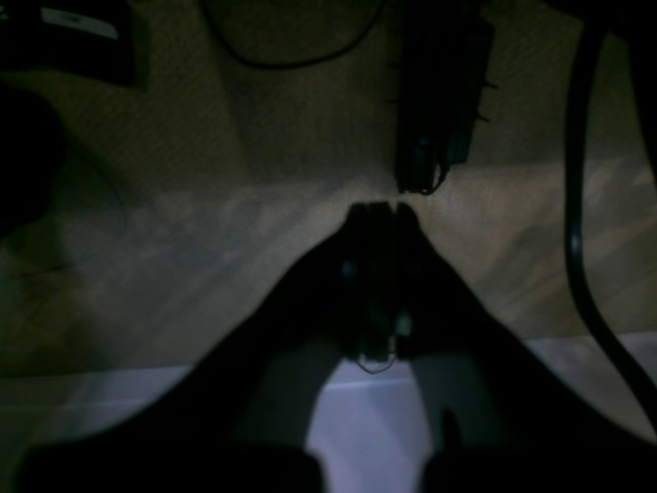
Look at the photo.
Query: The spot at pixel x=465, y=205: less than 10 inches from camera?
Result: nope
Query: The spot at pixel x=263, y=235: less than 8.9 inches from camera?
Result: nope
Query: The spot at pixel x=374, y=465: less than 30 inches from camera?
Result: yep
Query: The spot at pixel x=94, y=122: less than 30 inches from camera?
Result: yep
